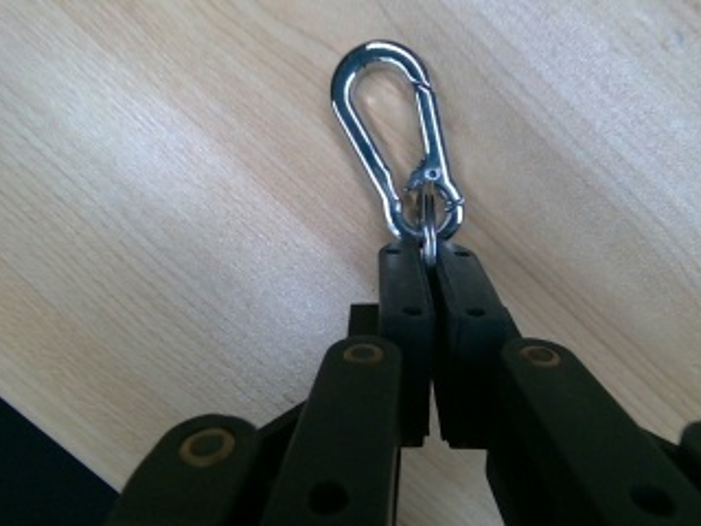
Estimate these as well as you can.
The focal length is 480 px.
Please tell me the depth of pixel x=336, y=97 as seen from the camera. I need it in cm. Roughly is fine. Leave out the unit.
11

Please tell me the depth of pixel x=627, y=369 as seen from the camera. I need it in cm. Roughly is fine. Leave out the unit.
12

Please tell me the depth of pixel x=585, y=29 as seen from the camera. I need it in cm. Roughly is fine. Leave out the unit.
11

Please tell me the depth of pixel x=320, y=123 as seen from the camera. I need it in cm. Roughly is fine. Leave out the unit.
12

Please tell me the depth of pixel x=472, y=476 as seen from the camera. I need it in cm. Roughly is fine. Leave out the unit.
12

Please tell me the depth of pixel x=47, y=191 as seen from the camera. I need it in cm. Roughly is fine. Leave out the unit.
13

